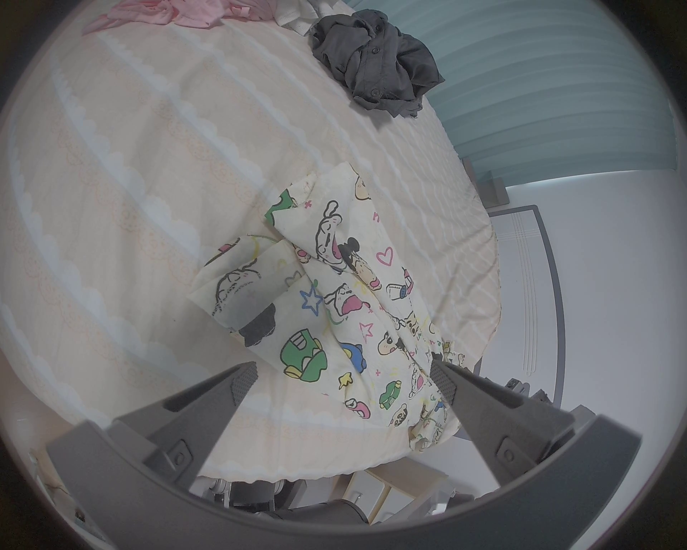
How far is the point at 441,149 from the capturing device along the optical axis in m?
0.63

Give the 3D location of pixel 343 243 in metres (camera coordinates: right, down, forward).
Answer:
(0.000, -0.031, 0.180)

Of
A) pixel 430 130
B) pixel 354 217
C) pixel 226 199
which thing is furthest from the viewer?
pixel 430 130

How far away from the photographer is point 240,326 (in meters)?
0.12

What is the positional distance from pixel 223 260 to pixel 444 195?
0.62 metres

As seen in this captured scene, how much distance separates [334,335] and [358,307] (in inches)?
1.53

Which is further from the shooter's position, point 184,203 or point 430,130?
point 430,130

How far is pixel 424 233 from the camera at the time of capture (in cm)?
35.9

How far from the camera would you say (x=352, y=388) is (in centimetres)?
17.7

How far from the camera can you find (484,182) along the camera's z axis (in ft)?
4.04

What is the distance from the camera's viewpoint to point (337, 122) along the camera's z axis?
0.21 m

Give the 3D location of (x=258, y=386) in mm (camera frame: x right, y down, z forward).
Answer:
(-68, 89, 127)

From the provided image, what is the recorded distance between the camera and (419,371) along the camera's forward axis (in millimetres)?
270

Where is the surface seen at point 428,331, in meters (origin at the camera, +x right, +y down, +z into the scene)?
(0.147, 0.098, 0.296)

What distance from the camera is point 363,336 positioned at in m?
0.20

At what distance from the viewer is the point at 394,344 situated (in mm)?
230

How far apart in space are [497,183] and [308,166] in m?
1.78

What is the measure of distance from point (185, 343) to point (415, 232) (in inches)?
14.02

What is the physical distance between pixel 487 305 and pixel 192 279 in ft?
2.60

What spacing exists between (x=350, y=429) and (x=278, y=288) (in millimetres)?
198

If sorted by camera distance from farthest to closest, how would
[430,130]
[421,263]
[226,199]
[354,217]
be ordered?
[430,130] > [421,263] > [354,217] > [226,199]

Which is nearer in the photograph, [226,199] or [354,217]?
[226,199]

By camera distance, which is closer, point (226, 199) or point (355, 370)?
point (226, 199)
